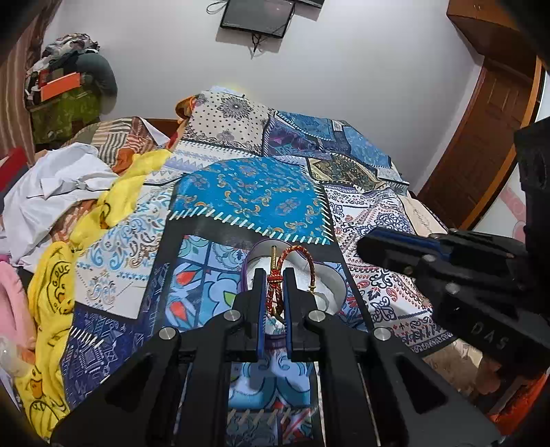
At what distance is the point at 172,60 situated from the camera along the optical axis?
0.951 m

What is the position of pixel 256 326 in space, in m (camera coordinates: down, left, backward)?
(0.040, 0.008, -0.074)

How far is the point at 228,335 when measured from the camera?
7.0 cm

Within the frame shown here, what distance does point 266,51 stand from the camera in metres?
1.033

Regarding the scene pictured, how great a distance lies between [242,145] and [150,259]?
0.400 metres

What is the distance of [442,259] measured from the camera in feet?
0.277

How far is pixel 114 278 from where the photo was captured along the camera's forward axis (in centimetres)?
18.2

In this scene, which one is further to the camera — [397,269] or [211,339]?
[397,269]

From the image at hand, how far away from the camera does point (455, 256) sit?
10.1 cm

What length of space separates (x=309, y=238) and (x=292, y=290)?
183mm

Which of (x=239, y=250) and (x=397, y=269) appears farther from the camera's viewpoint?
(x=239, y=250)

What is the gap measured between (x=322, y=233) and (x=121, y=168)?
715mm

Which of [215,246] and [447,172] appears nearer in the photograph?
[215,246]

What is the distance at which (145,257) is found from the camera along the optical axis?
20.1 centimetres

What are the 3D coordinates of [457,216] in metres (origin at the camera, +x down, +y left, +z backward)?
(-0.049, -1.631, -1.378)

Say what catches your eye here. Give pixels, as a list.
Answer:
- wooden door (488,138)
- yellow duck-print cloth (55,303)

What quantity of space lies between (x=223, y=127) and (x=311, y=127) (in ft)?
1.265

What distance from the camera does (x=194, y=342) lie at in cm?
6.5
